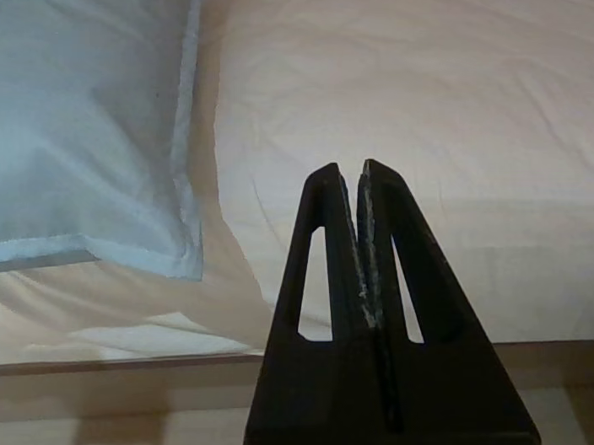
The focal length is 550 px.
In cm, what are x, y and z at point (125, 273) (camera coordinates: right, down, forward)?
(-17.4, 5.1, 55.8)

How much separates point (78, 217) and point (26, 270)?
204 millimetres

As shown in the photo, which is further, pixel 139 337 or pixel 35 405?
pixel 35 405

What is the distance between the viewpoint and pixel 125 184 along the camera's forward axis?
0.391m

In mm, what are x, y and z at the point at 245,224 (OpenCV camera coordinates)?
(-50, 2, 526)

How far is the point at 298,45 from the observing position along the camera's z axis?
64.5cm

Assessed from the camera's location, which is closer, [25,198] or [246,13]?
[25,198]

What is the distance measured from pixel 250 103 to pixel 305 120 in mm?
65

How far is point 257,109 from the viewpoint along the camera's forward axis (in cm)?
56.7

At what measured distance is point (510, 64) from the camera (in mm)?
616

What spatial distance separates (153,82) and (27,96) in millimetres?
99

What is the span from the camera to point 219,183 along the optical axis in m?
0.522

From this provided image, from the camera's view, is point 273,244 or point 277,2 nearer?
point 273,244

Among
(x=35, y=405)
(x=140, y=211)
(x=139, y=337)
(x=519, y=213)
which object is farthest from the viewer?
(x=35, y=405)

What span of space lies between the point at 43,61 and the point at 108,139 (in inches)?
3.47

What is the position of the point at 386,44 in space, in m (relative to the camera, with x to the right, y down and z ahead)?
(0.108, -0.216, 0.647)

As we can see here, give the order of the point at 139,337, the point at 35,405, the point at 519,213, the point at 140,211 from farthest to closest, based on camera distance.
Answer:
the point at 35,405, the point at 139,337, the point at 519,213, the point at 140,211

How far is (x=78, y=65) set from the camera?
42.2cm

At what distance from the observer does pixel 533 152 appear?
1.744ft

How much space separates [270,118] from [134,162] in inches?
7.72

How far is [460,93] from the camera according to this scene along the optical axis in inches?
22.98

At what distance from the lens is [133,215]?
0.389 metres

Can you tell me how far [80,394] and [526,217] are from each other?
70.6cm
